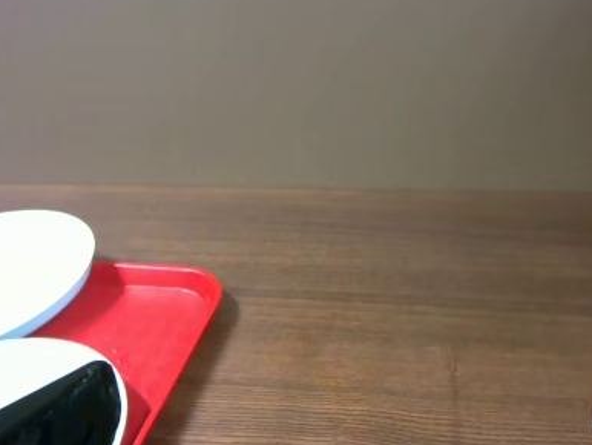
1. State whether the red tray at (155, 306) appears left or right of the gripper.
Left, as far as I can tell.
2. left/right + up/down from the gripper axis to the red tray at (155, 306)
Move 168 mm to the left and 176 mm down.
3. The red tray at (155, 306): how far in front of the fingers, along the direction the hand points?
264 mm or so.
